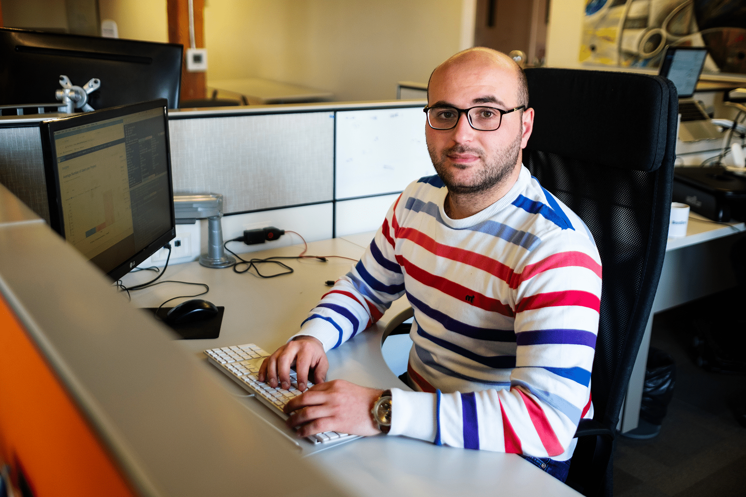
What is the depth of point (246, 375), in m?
1.051
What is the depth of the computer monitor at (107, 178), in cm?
117.0
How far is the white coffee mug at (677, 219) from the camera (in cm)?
193.8
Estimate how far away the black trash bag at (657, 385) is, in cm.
208.8
